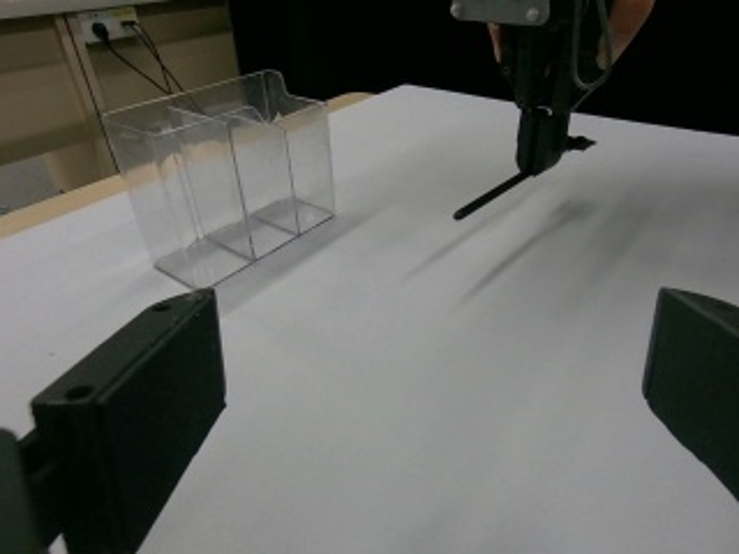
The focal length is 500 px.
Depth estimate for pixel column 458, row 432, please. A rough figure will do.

approx. 22cm

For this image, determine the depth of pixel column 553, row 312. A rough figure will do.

approx. 28cm

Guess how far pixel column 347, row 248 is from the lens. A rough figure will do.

approx. 35cm

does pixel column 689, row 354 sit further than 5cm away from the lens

yes

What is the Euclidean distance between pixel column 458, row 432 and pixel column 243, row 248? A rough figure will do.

approx. 18cm

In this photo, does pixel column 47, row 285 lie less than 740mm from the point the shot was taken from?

yes

